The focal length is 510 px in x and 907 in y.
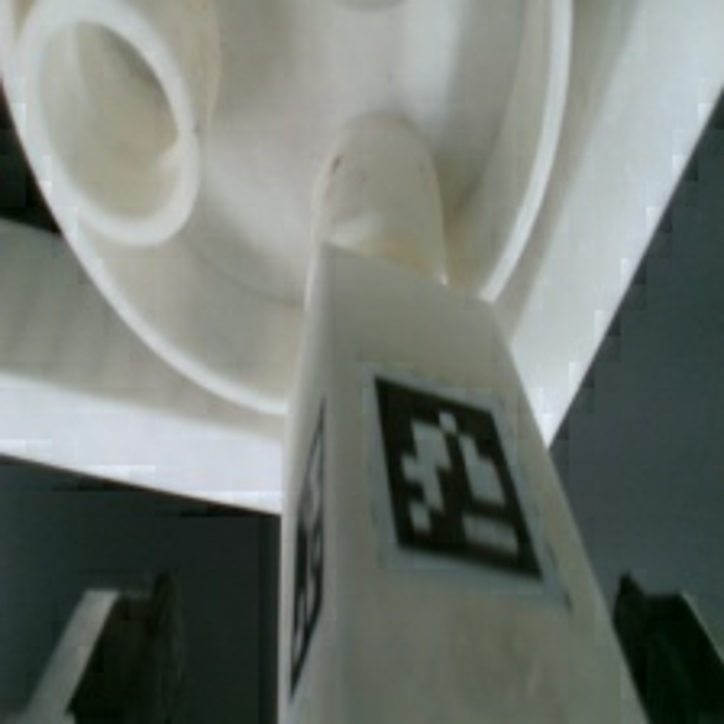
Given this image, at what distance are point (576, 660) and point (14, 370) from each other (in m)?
0.13

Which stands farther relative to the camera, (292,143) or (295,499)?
(292,143)

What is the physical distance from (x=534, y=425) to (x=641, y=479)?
13.8 centimetres

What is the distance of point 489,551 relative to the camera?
6.6 cm

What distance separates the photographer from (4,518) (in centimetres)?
20.6

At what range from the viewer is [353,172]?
11.2 cm

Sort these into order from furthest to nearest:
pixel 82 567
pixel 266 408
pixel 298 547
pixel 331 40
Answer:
pixel 82 567 → pixel 266 408 → pixel 331 40 → pixel 298 547

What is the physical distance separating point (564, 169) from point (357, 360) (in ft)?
0.17

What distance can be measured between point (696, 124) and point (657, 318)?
0.07 m

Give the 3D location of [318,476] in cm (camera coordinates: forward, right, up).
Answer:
(7.2, -0.7, -1.0)

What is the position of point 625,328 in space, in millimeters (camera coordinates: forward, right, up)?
(161, 81, 5)

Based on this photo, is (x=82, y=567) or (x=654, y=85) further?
(x=82, y=567)

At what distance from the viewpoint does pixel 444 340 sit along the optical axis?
0.09 meters

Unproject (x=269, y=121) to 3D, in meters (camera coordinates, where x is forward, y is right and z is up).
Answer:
(0.120, -0.023, 0.031)

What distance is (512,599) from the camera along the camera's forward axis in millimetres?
63

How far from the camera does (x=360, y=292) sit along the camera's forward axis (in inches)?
3.43

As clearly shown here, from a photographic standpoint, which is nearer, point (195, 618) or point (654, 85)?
point (654, 85)

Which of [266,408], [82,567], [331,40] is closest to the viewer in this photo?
[331,40]

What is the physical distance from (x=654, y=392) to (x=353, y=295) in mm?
134

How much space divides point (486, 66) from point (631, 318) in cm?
7.9

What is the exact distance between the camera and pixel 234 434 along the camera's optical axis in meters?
0.14

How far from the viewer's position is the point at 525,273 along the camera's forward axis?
0.11 metres

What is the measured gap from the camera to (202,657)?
258 mm
